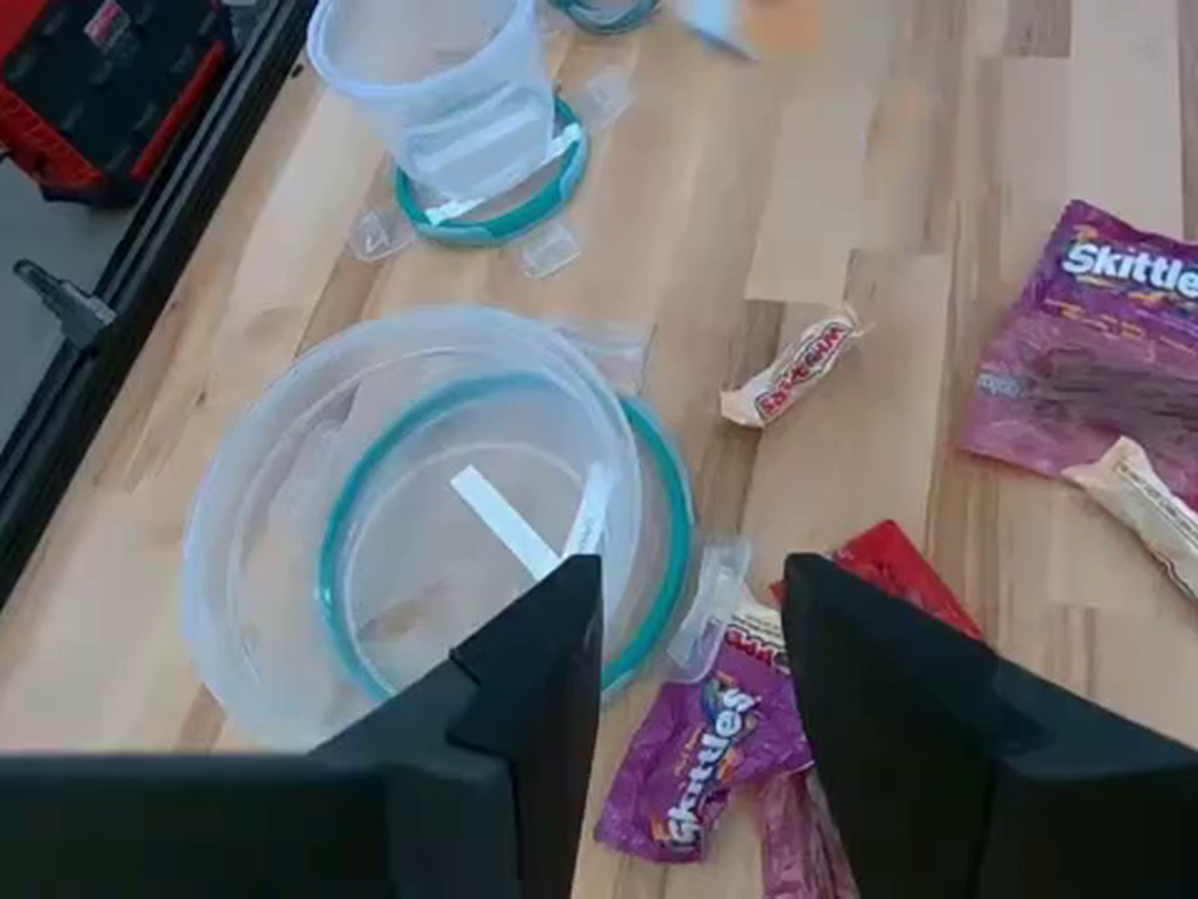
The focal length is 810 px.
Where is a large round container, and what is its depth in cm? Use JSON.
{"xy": [348, 560], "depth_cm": 35.9}
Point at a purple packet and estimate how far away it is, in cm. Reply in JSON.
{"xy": [1146, 285], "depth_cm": 32.8}
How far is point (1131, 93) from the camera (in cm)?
38.3
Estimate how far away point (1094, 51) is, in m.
0.40
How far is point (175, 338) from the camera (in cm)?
44.2
